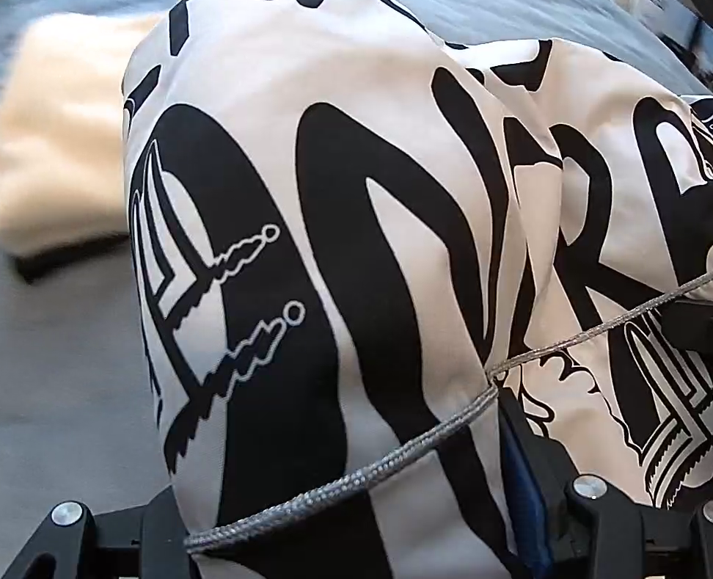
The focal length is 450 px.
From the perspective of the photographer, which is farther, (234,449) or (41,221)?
(41,221)

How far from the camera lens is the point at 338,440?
0.07 metres

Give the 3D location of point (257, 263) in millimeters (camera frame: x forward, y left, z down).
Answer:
(78, 17, -4)

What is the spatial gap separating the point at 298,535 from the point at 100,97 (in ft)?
1.27

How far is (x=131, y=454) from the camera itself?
26.2 centimetres

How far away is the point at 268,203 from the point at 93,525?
71 millimetres

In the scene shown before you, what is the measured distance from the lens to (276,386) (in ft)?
0.23

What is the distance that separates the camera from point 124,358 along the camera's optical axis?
297mm

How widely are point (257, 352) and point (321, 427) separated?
16mm

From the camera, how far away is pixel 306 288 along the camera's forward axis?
0.08 meters

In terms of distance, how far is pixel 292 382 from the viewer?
7.2cm

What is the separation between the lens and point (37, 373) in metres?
0.28

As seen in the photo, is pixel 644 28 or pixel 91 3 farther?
pixel 644 28

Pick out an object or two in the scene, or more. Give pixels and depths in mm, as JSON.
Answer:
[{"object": "folded cream blanket", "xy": [58, 140], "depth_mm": 288}]

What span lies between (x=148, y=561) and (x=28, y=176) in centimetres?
33.1

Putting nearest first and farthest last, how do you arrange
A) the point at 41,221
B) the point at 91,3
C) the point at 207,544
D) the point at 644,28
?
the point at 207,544 < the point at 41,221 < the point at 91,3 < the point at 644,28

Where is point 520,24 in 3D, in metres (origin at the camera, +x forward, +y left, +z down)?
(0.588, -0.251, -0.417)

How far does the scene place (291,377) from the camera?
2.83 inches
